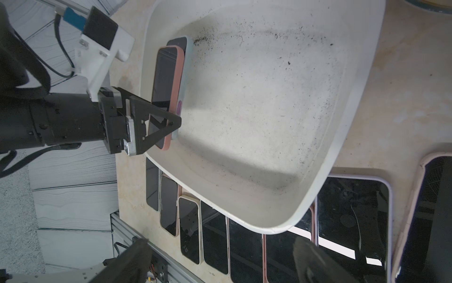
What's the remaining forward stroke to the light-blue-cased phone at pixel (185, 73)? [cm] 20.4
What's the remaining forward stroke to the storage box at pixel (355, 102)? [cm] 7.8
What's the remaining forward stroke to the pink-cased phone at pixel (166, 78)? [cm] 20.4
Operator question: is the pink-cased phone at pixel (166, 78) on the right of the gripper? no
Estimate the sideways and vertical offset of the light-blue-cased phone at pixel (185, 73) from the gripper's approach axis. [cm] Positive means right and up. [-6.1, 7.4]
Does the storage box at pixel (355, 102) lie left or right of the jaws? right
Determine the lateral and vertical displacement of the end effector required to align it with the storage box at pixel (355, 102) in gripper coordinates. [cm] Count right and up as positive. [11.4, 6.0]
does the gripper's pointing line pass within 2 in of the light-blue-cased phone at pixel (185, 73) no
